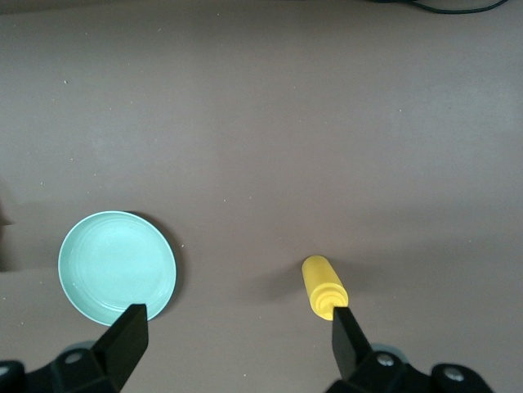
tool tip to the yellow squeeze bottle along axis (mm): 222
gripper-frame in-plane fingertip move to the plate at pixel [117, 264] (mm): left by 236 / down by 96
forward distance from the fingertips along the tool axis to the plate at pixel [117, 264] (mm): 368
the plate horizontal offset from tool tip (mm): left by 236
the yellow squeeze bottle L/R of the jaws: right
